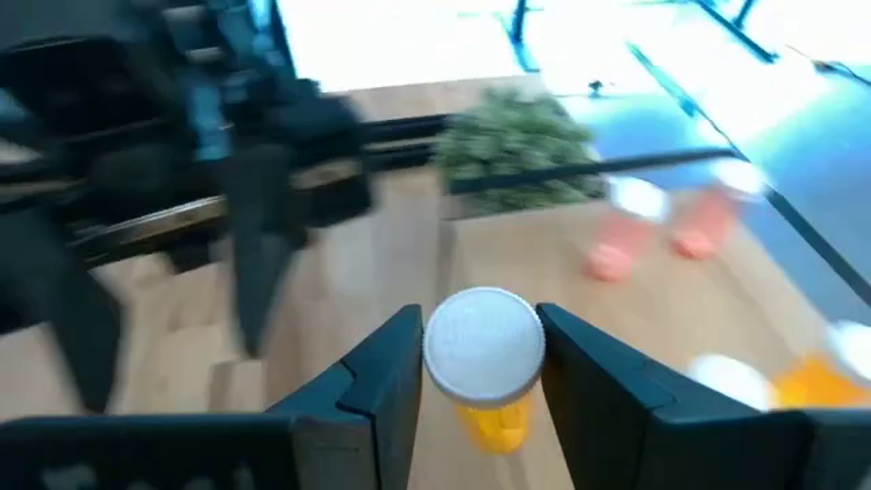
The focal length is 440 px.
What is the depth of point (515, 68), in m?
2.295
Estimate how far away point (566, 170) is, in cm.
27.6
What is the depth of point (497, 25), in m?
2.606
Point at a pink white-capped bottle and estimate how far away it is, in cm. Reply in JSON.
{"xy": [636, 215], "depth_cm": 21.9}
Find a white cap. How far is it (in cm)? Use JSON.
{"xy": [485, 332], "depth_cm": 9.4}
